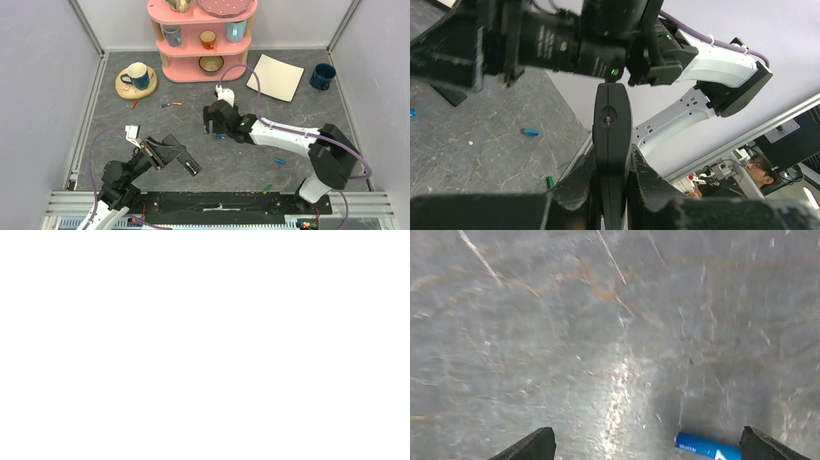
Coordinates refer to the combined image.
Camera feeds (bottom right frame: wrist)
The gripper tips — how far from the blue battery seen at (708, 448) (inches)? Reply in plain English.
Straight-line range from the fingertips to the blue battery seen at (708, 448): 3.1 in.
